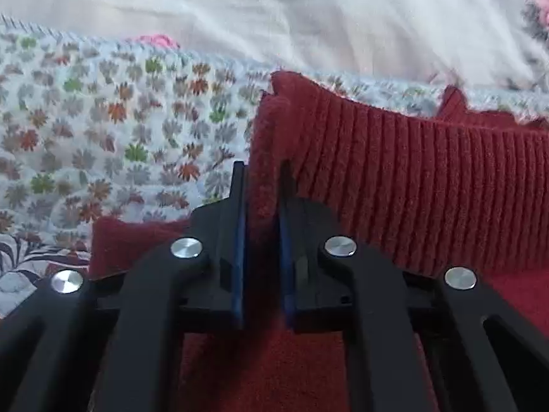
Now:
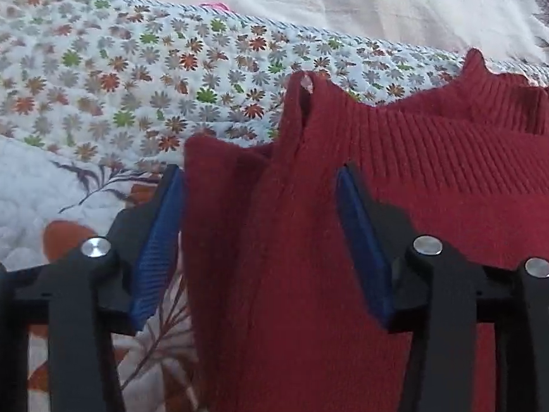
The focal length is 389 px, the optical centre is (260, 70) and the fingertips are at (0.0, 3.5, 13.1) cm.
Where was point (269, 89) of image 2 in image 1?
[208, 143]
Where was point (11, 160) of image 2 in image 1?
out of view
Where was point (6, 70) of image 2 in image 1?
out of view
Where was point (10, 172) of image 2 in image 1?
out of view
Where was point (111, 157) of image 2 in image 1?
[28, 229]
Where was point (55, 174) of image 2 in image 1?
out of view
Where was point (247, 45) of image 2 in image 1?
[187, 89]
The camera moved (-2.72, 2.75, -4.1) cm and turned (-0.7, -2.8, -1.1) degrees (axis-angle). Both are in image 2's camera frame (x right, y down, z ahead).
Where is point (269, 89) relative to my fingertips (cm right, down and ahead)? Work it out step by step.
Match in image 1: (208, 143)
Lens distortion: small
Corrected for the turn = (208, 143) rotated by (0.7, 2.8, 1.1) degrees = (226, 137)
Disparity in y = 137 - 89 = 48 px
Pixels from centre = 137 - 70 = 67 px
Depth = (focal length * move down - pixels from centre * move ahead) / disparity = (389 * 2.75 - 67 * (-4.1)) / 48 = (1069.75 - (-274.7)) / 48 = 1344.45 / 48 = 28.0 cm
Right of the camera = (x - centre x) * depth / focal length = (269 - 260) * 28.0 / 389 = 0.6 cm
Down from the camera = (y - centre y) * depth / focal length = (89 - 70) * 28.0 / 389 = 1.4 cm
From the fingertips = (right, down, depth) - fingertips = (0.6, 1.4, 28.0) - (0.0, 3.5, 13.1) = (0.6, -2.1, 14.9) cm
Is that point where the fingertips would close? no
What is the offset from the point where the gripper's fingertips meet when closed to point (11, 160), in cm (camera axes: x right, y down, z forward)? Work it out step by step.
Match in image 1: out of view, so can't triangulate
Estimated depth: about 18.3 cm
Right of the camera: about -14.1 cm
Down from the camera: about 5.1 cm
From the fingertips = (right, down, depth) - fingertips = (-14.1, 5.1, 18.3) - (0.0, 3.5, 13.1) = (-14.1, 1.6, 5.2) cm
Is that point where the fingertips would close? no
